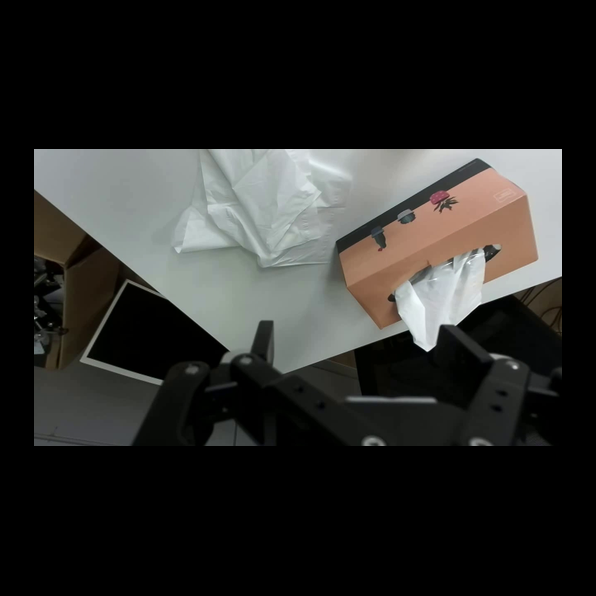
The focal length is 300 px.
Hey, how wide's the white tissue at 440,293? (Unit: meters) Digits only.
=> 0.131
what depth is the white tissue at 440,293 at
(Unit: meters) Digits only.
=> 0.417
